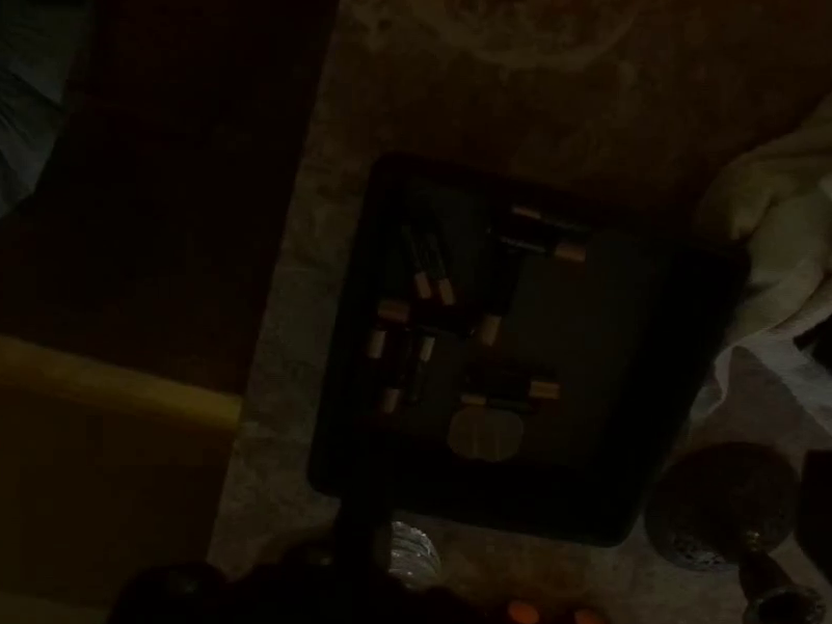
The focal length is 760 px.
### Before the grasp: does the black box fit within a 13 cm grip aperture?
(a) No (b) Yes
a

